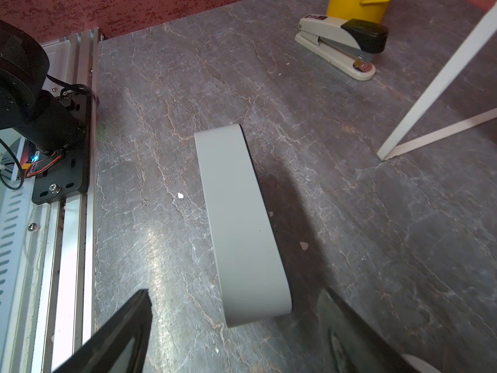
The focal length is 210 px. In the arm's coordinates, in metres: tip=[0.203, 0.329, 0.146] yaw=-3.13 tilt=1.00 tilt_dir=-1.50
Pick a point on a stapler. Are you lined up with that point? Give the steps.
Stapler: at (345, 42)
Going straight down, the gripper lands at: (238, 305)
Error right in the image ≈ 0.166 m
Error up in the image ≈ 0.332 m
Image right, in the arm's axes = (cos(yaw), sin(yaw)) = (cos(-3.13), sin(-3.13)) = (-1.000, -0.012)
Image up, in the arm's axes = (-sin(yaw), cos(yaw)) = (0.012, -1.000)
Move = error right · image right + error up · image up = 0.166 · (-1.000, -0.012) + 0.332 · (0.012, -1.000) = (-0.162, -0.334) m
Target = tip + move = (0.203, 0.329) + (-0.162, -0.334) = (0.041, -0.005) m
Length of the move = √((-0.162)² + (-0.334)²) = 0.371 m
Lined up (within 0.02 m)? 0.371 ≥ 0.02, so no
